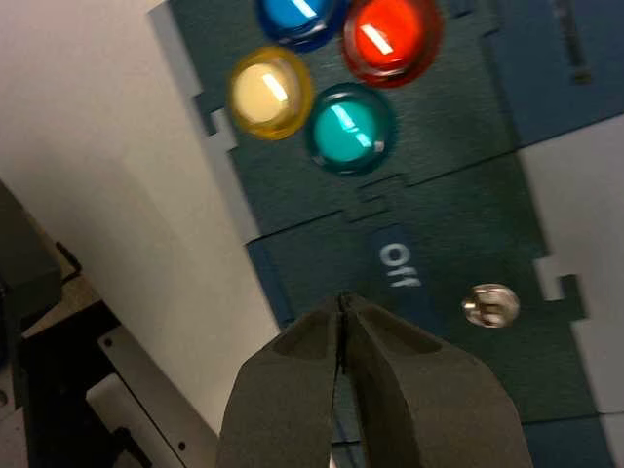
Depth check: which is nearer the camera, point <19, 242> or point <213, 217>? point <19, 242>
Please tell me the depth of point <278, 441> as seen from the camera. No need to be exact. 69 millimeters
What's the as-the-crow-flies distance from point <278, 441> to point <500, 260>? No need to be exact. 106 millimeters
